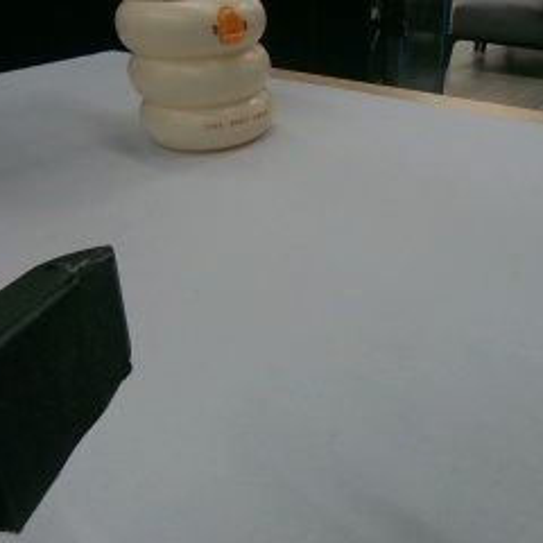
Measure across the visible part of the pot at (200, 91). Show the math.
Real span ≈ 9.6 cm
Edge pixels: (130, 75), (265, 75)
Span in the image = 265 − 130 = 135 px
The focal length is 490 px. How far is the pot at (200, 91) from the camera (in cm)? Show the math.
Distance from the camera = focal length × real span / span in the image = 490 × 9.6 / 135 = 34.8 cm
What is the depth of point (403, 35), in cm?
161.4
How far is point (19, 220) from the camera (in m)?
0.288
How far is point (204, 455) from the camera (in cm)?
15.8
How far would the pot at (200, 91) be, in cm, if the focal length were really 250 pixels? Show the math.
Distance from the camera = focal length × real span / span in the image = 250 × 9.6 / 135 = 17.8 cm
